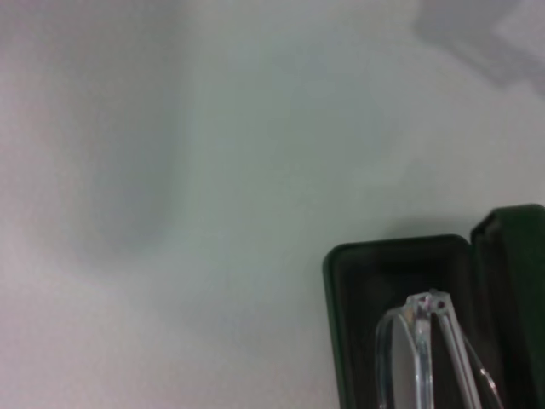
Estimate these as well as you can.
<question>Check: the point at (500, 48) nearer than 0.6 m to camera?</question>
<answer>yes</answer>
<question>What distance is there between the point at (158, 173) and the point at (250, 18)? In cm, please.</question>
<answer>9.5 cm</answer>
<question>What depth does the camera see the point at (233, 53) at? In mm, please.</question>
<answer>264 mm</answer>
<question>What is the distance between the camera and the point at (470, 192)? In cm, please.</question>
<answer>26.2 cm</answer>
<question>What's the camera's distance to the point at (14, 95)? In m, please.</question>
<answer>0.247 m</answer>
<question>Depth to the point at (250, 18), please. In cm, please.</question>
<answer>27.0 cm</answer>
